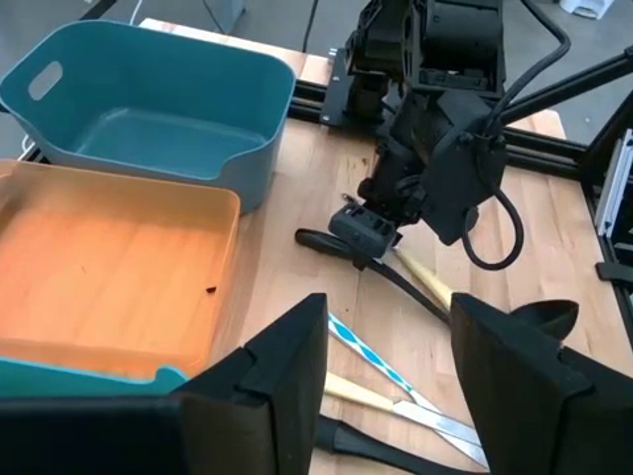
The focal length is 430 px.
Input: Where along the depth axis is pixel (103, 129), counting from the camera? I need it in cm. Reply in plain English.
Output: Pixel (103, 129) sits 58.2 cm from the camera.
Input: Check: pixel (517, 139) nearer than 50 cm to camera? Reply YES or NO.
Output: NO.
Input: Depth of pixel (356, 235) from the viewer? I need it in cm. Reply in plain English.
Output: Pixel (356, 235) lies at roughly 37.8 cm from the camera.
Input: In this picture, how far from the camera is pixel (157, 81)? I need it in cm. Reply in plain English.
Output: Judging by eye, pixel (157, 81) is 57.2 cm from the camera.
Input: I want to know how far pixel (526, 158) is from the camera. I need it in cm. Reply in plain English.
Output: The camera's distance to pixel (526, 158) comes out to 64.1 cm.
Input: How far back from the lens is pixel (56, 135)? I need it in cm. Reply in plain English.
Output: Pixel (56, 135) lies at roughly 51.7 cm from the camera.
